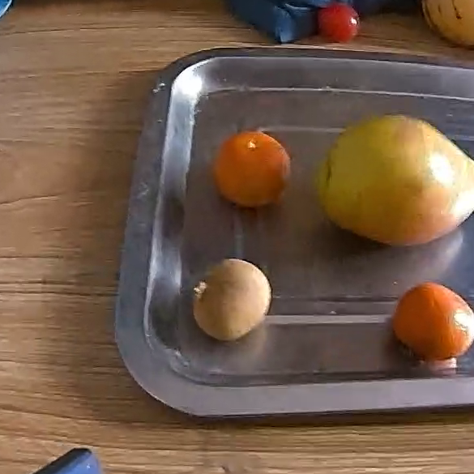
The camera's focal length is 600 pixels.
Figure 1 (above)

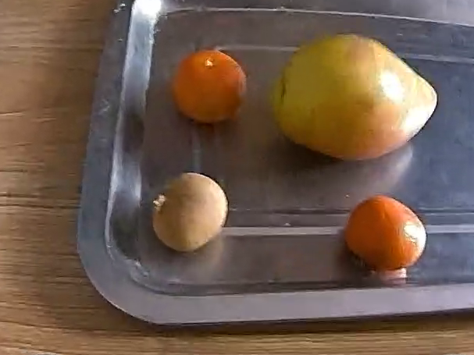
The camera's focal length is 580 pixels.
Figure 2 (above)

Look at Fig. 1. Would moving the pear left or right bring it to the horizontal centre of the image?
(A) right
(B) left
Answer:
B
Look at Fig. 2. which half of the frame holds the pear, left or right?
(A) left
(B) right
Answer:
B
